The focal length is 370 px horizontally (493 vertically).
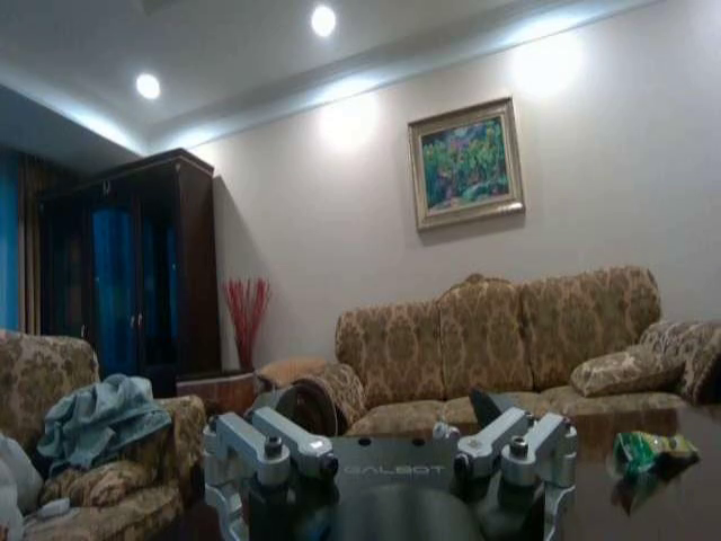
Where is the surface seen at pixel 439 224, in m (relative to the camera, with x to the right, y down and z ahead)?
(0.579, -0.302, 2.801)

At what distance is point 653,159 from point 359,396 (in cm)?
233.2

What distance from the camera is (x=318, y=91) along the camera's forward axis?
313.1cm

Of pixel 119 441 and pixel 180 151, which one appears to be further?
pixel 180 151

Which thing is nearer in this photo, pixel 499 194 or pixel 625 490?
pixel 625 490

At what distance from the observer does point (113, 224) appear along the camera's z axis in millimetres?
3105

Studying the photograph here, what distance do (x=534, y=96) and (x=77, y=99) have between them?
3.605 meters

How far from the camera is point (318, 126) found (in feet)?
10.233

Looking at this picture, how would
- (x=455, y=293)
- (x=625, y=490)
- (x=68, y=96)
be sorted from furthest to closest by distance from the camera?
(x=68, y=96), (x=455, y=293), (x=625, y=490)

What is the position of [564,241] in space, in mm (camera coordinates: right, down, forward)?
(1426, -190, 2585)

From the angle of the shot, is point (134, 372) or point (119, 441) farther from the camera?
point (134, 372)

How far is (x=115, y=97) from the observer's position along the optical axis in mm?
3085

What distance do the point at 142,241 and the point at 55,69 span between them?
1114mm

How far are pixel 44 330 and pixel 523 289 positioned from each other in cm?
396.1

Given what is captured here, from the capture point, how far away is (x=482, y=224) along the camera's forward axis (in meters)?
2.735

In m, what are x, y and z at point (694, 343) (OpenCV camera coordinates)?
(1.491, 0.223, 1.639)

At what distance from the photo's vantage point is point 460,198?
2.809 metres

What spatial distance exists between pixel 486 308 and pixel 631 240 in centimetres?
107.8

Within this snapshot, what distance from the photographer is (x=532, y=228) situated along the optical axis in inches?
104.18

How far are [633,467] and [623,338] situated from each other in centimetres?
159.6

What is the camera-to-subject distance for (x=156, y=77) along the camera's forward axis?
294.0 cm

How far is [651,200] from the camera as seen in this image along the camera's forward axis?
246.3 centimetres

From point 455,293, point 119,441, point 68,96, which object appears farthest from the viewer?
point 68,96
